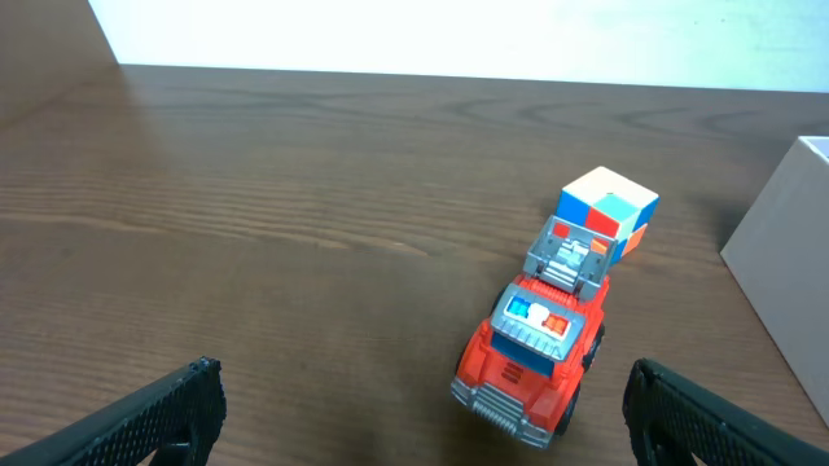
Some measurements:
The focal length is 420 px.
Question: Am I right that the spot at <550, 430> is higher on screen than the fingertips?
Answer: no

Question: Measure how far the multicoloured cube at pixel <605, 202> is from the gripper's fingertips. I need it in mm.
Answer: 245 millimetres

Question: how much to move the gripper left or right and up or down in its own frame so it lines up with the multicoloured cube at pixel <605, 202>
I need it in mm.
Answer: right: 132 millimetres; down: 37 millimetres

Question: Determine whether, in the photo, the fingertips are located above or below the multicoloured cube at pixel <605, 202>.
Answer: below

